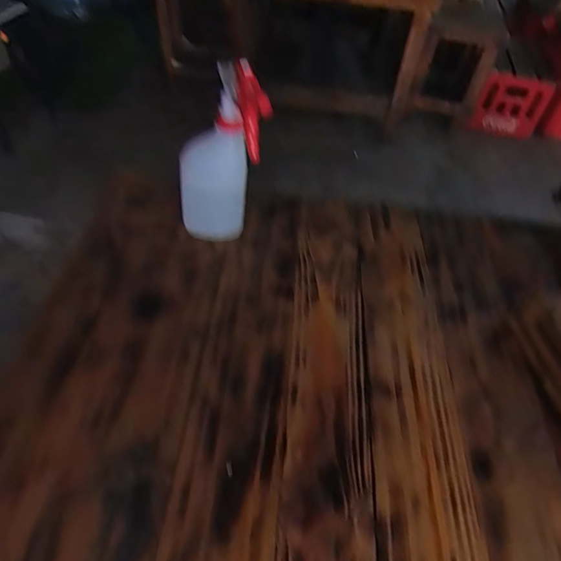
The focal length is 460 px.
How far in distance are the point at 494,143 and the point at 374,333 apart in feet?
6.083

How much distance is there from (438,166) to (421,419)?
72.36 inches

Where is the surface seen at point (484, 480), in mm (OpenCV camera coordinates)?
(192, 189, 437)

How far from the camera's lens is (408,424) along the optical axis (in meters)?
0.465

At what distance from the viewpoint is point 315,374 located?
49.2 centimetres

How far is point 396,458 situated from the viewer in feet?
1.439

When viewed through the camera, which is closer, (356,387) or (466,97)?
(356,387)

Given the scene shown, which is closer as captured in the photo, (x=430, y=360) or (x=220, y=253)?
(x=430, y=360)

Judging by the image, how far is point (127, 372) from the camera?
47.7 cm

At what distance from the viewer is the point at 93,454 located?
0.417 meters

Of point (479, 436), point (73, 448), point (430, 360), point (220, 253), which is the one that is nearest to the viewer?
point (73, 448)

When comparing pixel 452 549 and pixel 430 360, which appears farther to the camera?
pixel 430 360

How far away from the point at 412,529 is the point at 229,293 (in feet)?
1.004

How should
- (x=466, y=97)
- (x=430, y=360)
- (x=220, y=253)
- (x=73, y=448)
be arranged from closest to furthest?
(x=73, y=448), (x=430, y=360), (x=220, y=253), (x=466, y=97)

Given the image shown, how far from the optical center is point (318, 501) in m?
0.411

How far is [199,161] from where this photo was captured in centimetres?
58.1

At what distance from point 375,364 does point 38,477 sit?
33.8 cm

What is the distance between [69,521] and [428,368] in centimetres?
37.5

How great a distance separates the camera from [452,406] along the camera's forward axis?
1.584 feet

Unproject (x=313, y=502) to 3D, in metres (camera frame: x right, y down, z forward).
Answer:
(0.029, 0.197, 0.411)

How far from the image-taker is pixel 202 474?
16.63 inches

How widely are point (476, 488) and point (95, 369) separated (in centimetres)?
38.9

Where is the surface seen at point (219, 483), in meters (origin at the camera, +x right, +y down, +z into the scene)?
(-0.055, 0.183, 0.418)
